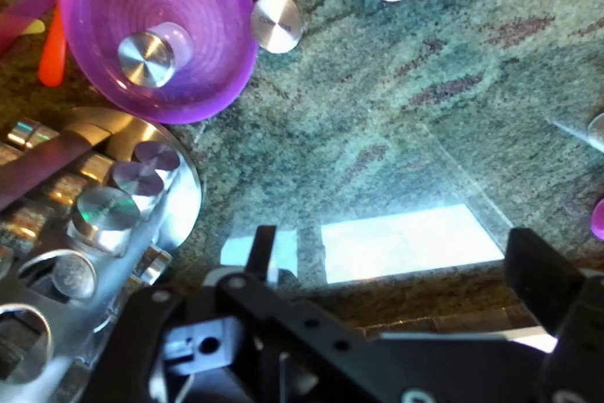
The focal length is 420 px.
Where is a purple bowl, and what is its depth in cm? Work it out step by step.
Position in the image: (107, 12)
Endpoints: (74, 55), (255, 55)
Span in the image = 255 - 74 = 181 px
Actual span: about 18.0 cm
Depth = focal length * actual span / span in the image = 420 * 18.0 / 181 = 41.8 cm
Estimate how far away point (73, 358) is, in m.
0.265
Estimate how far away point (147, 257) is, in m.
0.434
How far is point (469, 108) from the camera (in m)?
0.475
